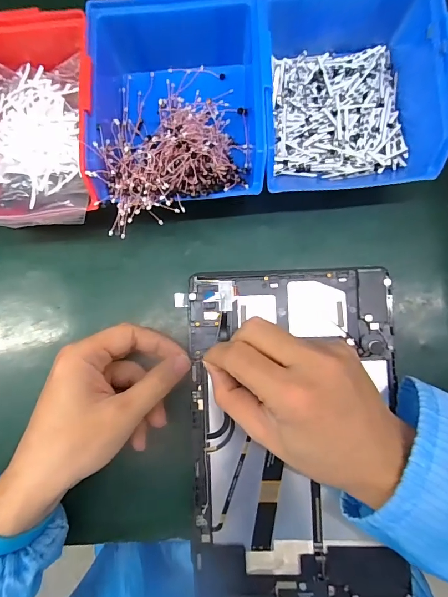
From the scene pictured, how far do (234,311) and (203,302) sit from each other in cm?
2.4

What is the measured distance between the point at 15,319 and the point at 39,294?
29mm

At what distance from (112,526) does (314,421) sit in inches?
8.17

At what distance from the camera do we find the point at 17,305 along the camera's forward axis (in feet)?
0.977

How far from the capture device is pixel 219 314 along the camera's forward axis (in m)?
0.273

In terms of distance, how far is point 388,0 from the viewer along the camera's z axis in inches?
11.10

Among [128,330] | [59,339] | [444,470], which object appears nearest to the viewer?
[444,470]

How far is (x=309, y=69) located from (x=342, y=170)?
0.302 ft

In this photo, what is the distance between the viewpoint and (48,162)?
274 millimetres

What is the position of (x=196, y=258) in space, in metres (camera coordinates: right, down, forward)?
(-0.024, -0.033, 0.307)

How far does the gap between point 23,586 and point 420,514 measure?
0.241 meters

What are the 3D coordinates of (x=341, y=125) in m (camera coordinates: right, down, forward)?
(0.094, -0.139, 0.305)

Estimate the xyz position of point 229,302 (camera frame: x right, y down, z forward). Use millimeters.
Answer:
(4, 3, 274)

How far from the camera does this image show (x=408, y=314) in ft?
0.982

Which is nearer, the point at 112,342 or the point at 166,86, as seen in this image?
the point at 112,342

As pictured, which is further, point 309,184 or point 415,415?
point 309,184

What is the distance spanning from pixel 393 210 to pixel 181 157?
186 mm

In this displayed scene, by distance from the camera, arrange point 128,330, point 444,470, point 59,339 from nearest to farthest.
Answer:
point 444,470 < point 128,330 < point 59,339

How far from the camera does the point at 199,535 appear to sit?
250 mm

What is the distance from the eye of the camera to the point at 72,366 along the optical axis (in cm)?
22.4

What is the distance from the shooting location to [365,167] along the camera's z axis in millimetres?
298

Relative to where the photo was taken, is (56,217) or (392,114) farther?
(392,114)

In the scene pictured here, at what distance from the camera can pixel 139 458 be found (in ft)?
1.004
